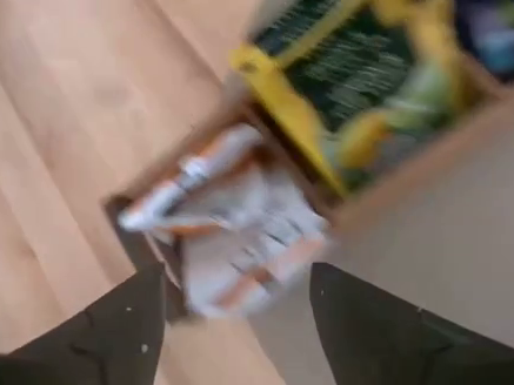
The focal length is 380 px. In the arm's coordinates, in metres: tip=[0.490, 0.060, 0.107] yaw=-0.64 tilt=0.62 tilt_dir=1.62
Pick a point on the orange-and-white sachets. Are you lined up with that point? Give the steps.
Orange-and-white sachets: pixel (233, 235)
Where the gripper would land if lowered vertically: (280, 272)
Error right in the picture ≈ -0.020 m
Error up in the picture ≈ 0.015 m
Picture right, in the arm's axes = (cos(yaw), sin(yaw)) = (cos(-0.64), sin(-0.64)) = (0.802, -0.597)
Picture up, in the arm's axes = (-sin(yaw), cos(yaw)) = (0.597, 0.802)
Move = error right × picture right + error up × picture up = -0.020 × (0.802, -0.597) + 0.015 × (0.597, 0.802) = (-0.007, 0.024) m
New position = tip + move = (0.490, 0.060) + (-0.007, 0.024) = (0.483, 0.084) m
Length of the move = √((-0.007)² + 0.024²) = 0.025 m
Lined up (within 0.02 m)? 0.025 ≥ 0.02, so no
